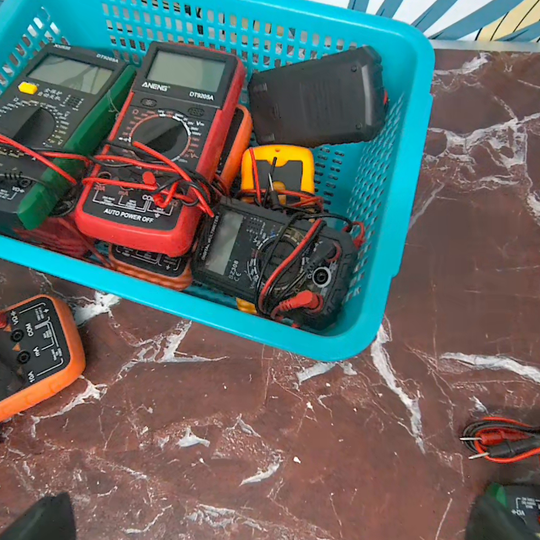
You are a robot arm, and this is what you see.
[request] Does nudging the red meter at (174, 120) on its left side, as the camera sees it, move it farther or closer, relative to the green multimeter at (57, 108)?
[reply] Farther.
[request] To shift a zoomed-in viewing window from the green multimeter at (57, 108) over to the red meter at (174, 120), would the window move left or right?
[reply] Right.
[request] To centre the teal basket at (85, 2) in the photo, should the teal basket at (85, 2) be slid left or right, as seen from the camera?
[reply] Right.
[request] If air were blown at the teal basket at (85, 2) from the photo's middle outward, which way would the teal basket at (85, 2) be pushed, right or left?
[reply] Left.
